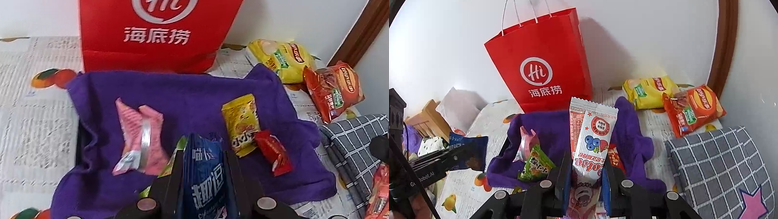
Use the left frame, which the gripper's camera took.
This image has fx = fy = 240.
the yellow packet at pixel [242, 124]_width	46 millimetres.
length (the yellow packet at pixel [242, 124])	80 millimetres.
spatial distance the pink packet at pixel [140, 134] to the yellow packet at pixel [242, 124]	142 millimetres.
